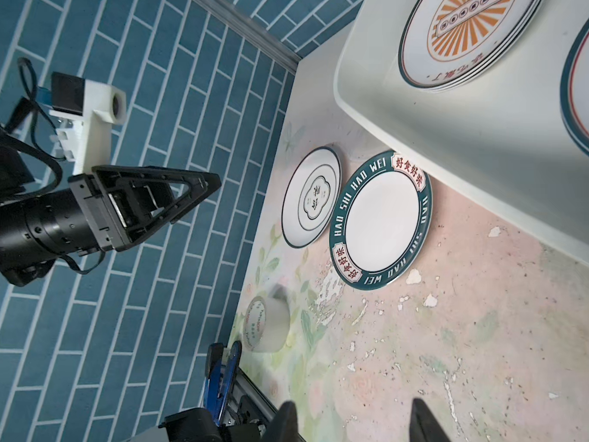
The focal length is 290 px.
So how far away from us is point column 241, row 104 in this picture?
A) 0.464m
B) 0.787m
B)
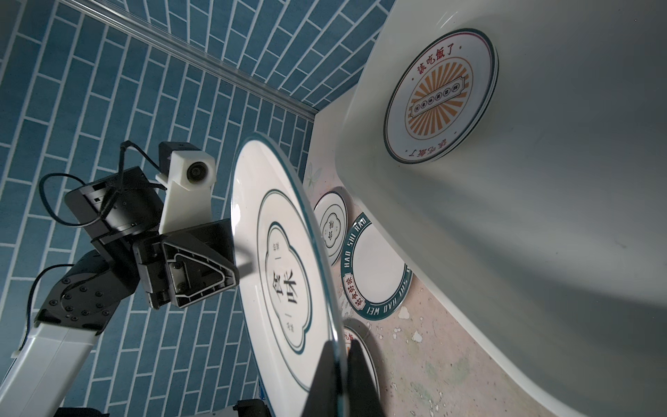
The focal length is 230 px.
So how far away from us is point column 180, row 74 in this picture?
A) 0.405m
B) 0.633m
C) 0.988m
B)
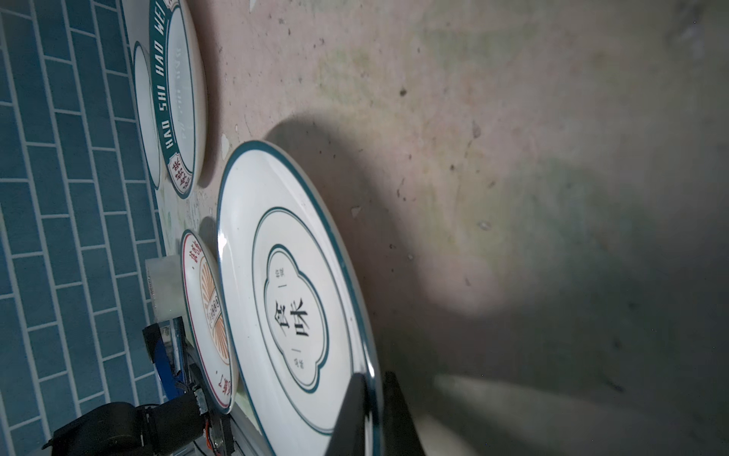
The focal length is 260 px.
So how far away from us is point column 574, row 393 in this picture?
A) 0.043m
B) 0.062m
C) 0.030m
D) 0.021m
B)
